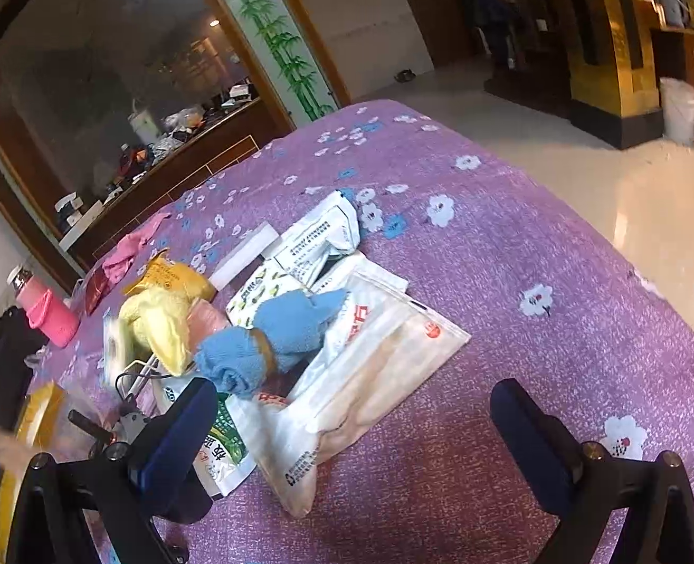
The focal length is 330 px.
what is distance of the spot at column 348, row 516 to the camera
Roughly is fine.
5 in.
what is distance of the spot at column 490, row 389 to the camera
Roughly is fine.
5 in.
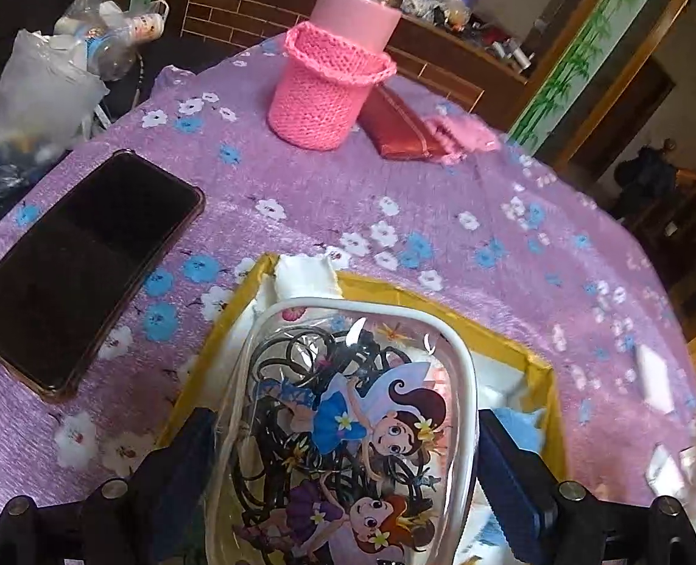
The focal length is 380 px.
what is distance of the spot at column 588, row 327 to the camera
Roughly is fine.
13 in.
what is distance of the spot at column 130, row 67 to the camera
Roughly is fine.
29 in.
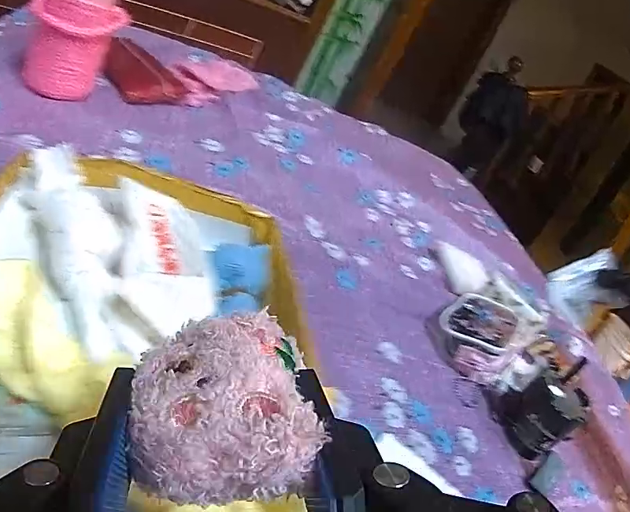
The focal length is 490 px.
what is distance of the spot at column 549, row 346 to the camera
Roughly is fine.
21 in.
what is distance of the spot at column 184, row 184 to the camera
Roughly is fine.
12 in.
